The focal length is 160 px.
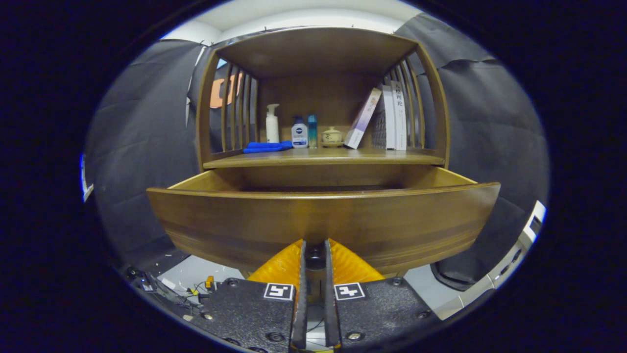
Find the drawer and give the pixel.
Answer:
[323, 220]

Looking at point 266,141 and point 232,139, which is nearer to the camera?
point 232,139

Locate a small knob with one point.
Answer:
[315, 255]

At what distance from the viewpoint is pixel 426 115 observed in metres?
0.76

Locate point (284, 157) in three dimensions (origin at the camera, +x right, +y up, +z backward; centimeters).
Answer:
(-6.6, 4.9, -30.3)

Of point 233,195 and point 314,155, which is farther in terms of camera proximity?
point 314,155

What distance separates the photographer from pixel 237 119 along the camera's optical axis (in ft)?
1.45

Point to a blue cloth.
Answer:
(266,146)

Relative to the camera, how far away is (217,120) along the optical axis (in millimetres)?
828

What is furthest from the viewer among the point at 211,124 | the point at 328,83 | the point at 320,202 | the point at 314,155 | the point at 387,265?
the point at 211,124

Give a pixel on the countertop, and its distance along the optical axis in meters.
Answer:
[323,156], 0.293 meters

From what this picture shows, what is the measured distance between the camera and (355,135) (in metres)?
0.44

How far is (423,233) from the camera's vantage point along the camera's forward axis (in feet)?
0.45

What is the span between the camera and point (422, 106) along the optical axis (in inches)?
11.95

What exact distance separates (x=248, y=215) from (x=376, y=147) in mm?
508

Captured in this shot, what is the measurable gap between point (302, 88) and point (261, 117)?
0.22 metres

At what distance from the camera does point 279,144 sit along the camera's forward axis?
0.48 meters

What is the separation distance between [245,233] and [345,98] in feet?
2.02

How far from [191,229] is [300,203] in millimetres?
165

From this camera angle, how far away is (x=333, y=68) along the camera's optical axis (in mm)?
452

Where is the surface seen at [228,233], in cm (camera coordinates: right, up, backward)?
(-10.0, -7.0, -14.6)
